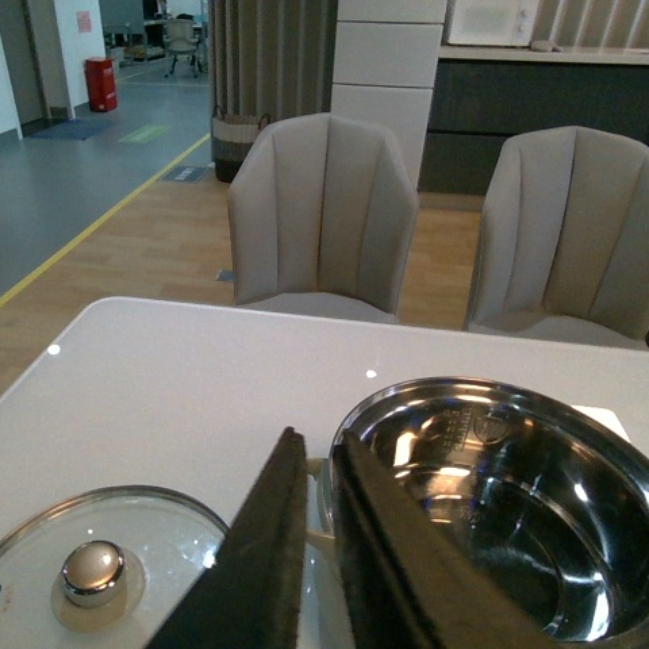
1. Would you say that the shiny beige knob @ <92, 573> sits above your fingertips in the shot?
No.
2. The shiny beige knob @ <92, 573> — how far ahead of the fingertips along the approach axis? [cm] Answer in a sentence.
Measured along the approach axis, the fingertips are short of the shiny beige knob @ <92, 573> by 17.0 cm.
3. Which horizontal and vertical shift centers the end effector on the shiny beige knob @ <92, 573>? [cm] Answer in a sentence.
For the TCP to aim directly at the shiny beige knob @ <92, 573>, the required in-plane correction is 13.3 cm left and 27.3 cm down.
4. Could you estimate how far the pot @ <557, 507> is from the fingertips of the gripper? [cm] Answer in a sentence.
From the end effector fingertips to the pot @ <557, 507> it is 40.3 cm.
